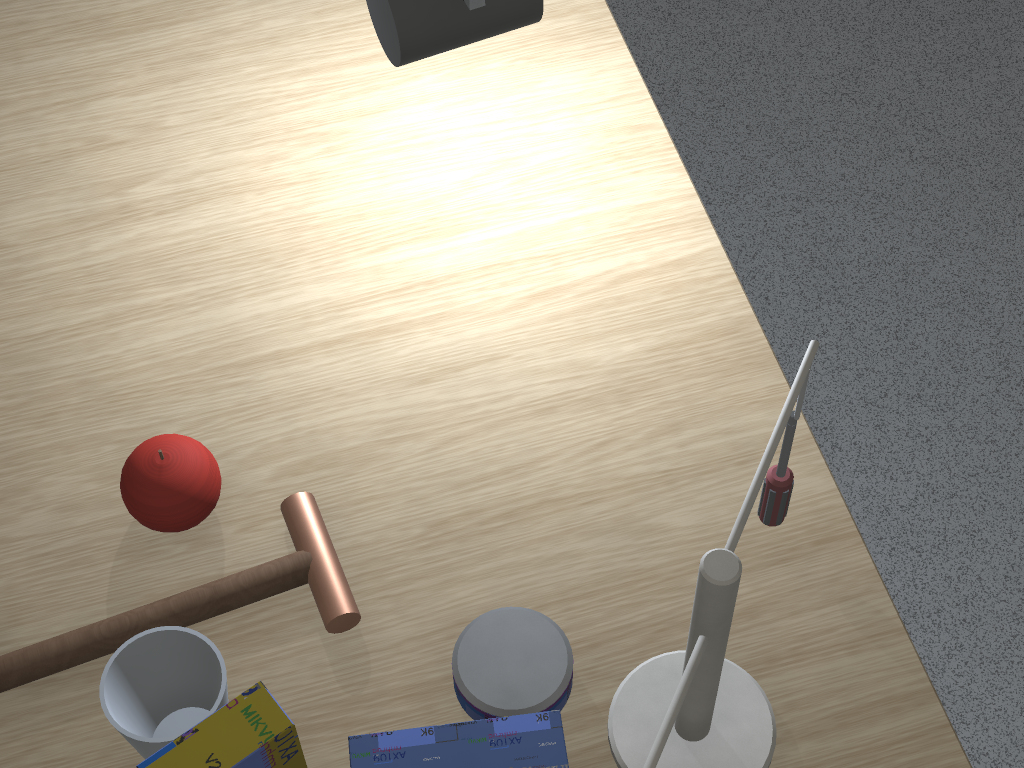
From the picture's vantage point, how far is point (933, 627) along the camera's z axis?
2.23 meters

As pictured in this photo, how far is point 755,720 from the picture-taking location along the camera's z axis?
1.14 meters

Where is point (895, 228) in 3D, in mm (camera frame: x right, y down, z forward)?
(614, -249, 2642)

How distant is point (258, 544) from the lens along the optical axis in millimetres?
1247

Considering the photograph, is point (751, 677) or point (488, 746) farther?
point (751, 677)

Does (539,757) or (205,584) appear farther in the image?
(205,584)

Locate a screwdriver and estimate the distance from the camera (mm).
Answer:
(778, 483), 1162 mm

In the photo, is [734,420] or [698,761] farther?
[734,420]

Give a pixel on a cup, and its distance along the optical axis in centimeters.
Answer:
(162, 686), 113.9 centimeters

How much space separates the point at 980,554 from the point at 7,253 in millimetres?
1440

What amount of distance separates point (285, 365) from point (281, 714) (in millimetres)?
419

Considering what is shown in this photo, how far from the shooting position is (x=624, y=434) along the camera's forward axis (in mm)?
1299

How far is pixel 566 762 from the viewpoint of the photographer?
41.76 inches

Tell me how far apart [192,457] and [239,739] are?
0.973 ft

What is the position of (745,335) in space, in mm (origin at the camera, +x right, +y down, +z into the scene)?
(191, -40, 1354)

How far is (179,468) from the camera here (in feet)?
3.96

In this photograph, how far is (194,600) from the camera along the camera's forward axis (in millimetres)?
1191

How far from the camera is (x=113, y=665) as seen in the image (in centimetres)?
108.5

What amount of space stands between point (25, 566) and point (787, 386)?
60.7 centimetres
